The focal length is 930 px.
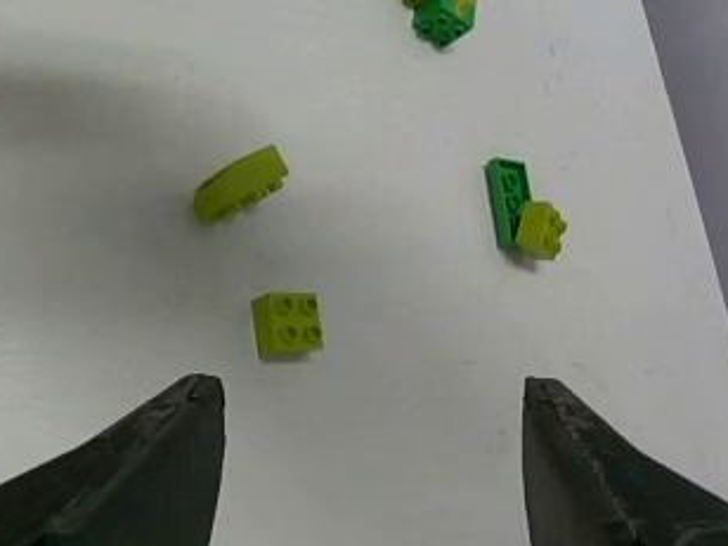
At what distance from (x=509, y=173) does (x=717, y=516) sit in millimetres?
596

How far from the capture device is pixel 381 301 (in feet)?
1.892

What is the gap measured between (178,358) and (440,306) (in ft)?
0.639

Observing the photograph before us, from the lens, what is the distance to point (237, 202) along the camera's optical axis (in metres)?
0.498

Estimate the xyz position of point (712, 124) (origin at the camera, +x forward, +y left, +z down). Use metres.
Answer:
(0.903, -0.344, -0.147)

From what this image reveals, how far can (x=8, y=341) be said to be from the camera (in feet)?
1.411

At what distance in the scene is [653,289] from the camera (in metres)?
0.768

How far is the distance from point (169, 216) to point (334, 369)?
12.9cm

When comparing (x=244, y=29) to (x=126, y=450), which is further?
(x=244, y=29)

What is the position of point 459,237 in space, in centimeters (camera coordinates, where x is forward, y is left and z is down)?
(63.7, -6.6, -2.4)

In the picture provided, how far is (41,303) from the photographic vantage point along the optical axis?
44.4 centimetres

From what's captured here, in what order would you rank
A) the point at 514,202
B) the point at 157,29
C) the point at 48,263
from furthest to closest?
1. the point at 514,202
2. the point at 157,29
3. the point at 48,263

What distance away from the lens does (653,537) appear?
0.260 feet

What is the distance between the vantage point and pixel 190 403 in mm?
130

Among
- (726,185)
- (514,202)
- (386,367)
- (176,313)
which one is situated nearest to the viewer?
(176,313)

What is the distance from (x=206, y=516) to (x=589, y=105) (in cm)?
70.5

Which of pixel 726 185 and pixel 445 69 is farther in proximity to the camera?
pixel 726 185

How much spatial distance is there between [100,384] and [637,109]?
1.861ft

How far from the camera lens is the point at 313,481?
1.671 ft

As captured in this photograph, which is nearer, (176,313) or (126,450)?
(126,450)

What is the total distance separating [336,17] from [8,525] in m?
0.569

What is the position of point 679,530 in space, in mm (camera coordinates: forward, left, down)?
(82, -28, 23)

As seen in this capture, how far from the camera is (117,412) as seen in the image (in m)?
0.453
